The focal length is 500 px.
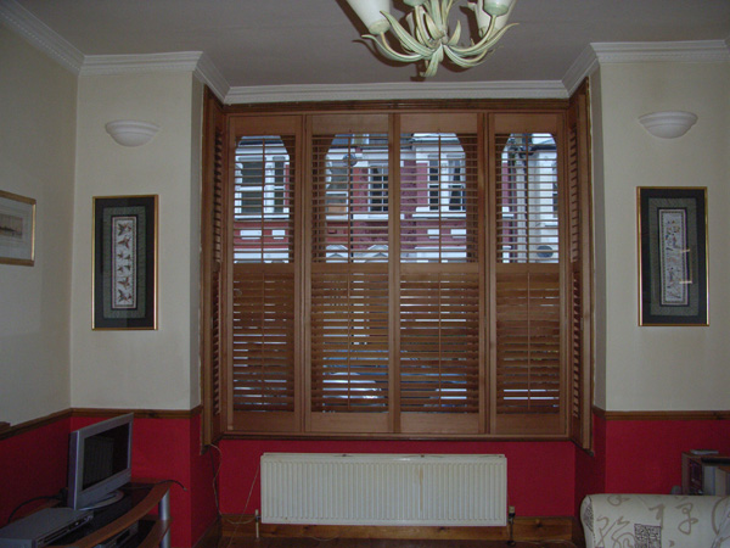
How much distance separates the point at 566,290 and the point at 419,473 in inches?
51.7

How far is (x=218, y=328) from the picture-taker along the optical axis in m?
2.88

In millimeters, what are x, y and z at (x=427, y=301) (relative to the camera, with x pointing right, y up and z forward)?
(356, -155, 2850)

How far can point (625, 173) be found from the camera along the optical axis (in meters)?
2.52

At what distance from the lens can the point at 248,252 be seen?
9.60ft

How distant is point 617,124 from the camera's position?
2.53m

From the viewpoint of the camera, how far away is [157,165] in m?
2.61

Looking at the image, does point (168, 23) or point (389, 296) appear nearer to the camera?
point (168, 23)

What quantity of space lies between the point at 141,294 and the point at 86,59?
1.26 meters

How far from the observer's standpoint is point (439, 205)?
287cm

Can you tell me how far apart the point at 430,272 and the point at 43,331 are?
1971mm

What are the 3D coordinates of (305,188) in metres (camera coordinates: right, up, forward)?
(-0.34, 0.50, 2.92)

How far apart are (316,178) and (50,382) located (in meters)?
1.72

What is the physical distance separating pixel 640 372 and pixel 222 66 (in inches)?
105

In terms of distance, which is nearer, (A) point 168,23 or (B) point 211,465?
(A) point 168,23

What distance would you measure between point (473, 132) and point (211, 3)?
1537 millimetres

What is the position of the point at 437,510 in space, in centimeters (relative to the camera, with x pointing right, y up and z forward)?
(40, -130, 276)

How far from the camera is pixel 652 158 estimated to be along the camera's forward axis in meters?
2.51

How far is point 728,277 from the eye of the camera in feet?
8.14

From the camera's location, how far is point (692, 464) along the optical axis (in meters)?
2.37

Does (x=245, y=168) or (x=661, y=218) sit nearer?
(x=661, y=218)
